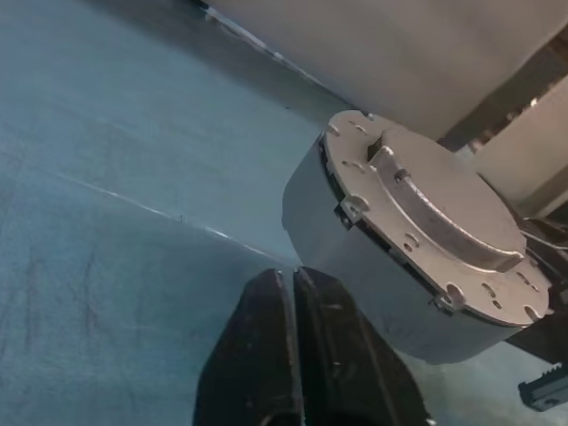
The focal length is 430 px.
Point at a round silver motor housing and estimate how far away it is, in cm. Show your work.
Location: (385, 213)
Edge pixels: (312, 147), (513, 333)
Size in pixels = √((513 - 312)² + (333 - 147)²) = 274 px
Real size ≈ 7.8 cm
Depth = focal length · real size / size in pixels = 430 · 7.8 / 274 = 12.2 cm
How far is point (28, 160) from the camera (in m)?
0.19
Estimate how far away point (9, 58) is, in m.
0.24
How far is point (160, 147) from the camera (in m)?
0.27
